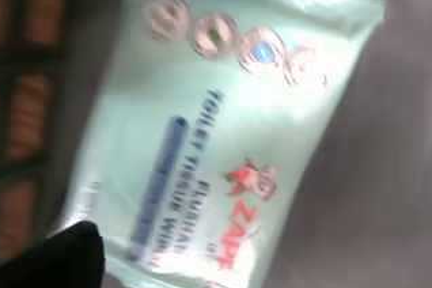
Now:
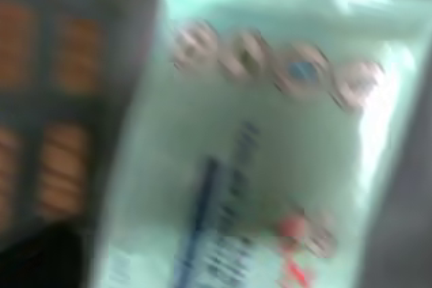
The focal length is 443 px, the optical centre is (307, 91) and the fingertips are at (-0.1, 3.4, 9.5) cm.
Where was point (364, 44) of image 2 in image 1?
[315, 33]
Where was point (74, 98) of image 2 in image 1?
[42, 51]
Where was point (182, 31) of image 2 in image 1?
[156, 4]
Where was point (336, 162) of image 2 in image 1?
[285, 129]
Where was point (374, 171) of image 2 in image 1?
[312, 138]
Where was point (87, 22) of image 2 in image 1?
out of view
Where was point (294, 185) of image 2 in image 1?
[248, 144]
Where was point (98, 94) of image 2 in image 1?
[61, 45]
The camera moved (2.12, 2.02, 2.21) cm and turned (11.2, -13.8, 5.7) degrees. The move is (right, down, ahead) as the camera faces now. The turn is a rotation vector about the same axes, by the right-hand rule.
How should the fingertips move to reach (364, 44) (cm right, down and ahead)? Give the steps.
In image 1: (315, 33)
Lens distortion: small
With the camera's turn undone = (315, 33) rotated by (-11.2, 13.8, -5.7) degrees = (422, 114)
Parallax in y = 114 − 44 = 70 px
Pixels from centre = 114 − 91 = 23 px
Depth = (focal length × move down − pixels from centre × move ahead) ÷ parallax = (443 × 2.02 − 23 × 2.21) ÷ 70 = (894.86 − 50.83) ÷ 70 = 844.03 ÷ 70 = 12.1 cm
Right of the camera = (x − centre x) × depth ÷ focal length = (364 − 307) × 12.1 ÷ 443 = 1.6 cm
Down from the camera = (y − centre y) × depth ÷ focal length = (44 − 91) × 12.1 ÷ 443 = -1.3 cm
Offset = (right, down, depth) − fingertips = (1.6, -1.3, 12.1) − (-0.1, 3.4, 9.5) = (1.7, -4.7, 2.6) cm
Would closing now pinch that exact spot? no
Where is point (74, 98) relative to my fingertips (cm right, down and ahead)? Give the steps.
In image 1: (42, 51)
Lens distortion: small
With the camera's turn undone = (42, 51) rotated by (-11.2, 13.8, -5.7) degrees = (171, 157)
Parallax in x = 171 − 74 = 97 px
Pixels from centre = 171 − 307 = -136 px
Depth = (focal length × move right − pixels from centre × move ahead) ÷ parallax = (443 × 2.12 − (-136) × 2.21) ÷ 97 = (939.16 − (-300.56)) ÷ 97 = 1239.72 ÷ 97 = 12.8 cm
Right of the camera = (x − centre x) × depth ÷ focal length = (74 − 307) × 12.8 ÷ 443 = -6.7 cm
Down from the camera = (y − centre y) × depth ÷ focal length = (98 − 91) × 12.8 ÷ 443 = 0.2 cm
Offset = (right, down, depth) − fingertips = (-6.7, 0.2, 12.8) − (-0.1, 3.4, 9.5) = (-6.6, -3.2, 3.3) cm
Would closing now pinch that exact spot? no
